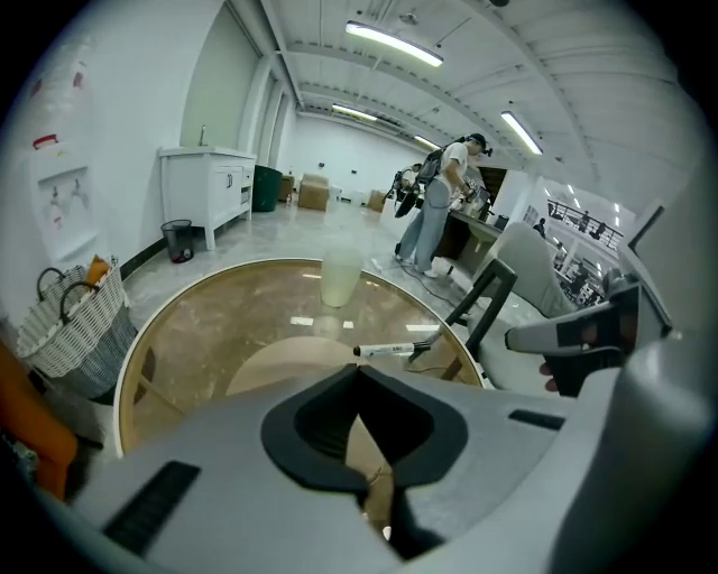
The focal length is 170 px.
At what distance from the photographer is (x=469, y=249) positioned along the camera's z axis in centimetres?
171.5

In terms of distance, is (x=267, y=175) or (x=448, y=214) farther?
(x=267, y=175)

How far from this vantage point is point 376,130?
400.4 cm

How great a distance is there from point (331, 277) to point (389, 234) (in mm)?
2866

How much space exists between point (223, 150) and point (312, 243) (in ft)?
3.77

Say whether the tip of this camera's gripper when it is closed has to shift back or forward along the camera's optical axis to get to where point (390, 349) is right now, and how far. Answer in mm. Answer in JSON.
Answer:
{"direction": "forward", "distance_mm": 151}

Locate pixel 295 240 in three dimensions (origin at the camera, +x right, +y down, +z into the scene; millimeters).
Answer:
(-640, -454, 1684)

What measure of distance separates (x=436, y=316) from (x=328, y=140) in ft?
19.27

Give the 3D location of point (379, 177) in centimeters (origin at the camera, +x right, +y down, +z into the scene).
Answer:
(75.4, -351.8, 504.5)

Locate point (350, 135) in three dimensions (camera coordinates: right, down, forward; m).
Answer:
(-0.191, -4.516, 4.158)

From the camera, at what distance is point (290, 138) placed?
3.67m

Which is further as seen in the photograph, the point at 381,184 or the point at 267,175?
the point at 381,184

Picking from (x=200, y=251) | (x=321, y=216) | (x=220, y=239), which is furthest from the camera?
(x=321, y=216)

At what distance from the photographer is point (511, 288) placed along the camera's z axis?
0.31m

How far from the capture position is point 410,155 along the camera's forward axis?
4.69 m

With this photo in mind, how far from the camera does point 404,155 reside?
15.348 feet

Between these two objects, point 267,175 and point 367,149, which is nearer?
point 267,175

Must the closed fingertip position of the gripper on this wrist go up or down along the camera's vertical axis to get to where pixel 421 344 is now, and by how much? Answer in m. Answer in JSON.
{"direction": "down", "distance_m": 0.057}

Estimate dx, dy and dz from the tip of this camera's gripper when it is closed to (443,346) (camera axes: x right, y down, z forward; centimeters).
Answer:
(18.3, 8.6, 22.8)

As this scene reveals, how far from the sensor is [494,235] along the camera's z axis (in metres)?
1.12

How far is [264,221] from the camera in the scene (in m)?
1.93

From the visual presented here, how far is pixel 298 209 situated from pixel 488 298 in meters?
3.26

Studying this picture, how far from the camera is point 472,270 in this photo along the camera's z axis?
1.60m

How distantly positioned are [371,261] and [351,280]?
1.44 m

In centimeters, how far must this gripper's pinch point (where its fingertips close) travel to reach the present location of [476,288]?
49.4

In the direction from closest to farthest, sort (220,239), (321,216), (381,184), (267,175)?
(220,239)
(267,175)
(321,216)
(381,184)

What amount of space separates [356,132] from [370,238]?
14.072ft
